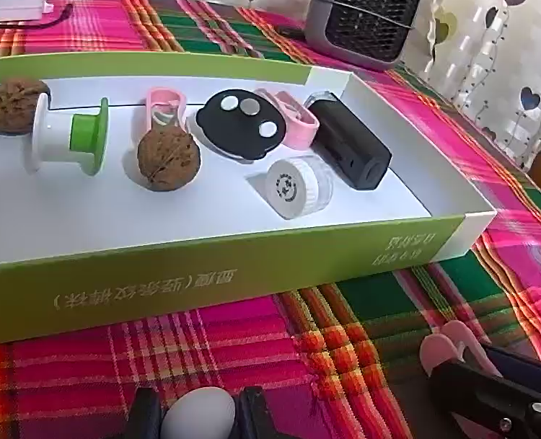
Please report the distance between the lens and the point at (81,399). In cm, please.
Its depth is about 11.3 cm.

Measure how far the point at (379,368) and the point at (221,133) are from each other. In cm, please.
The distance is about 13.8 cm.

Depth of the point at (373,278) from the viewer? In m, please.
Roughly 0.199 m from the viewpoint.

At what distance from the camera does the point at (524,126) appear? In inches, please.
I'd say 33.8 in.

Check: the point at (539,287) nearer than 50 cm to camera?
Yes

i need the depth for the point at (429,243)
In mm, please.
Around 204 mm.

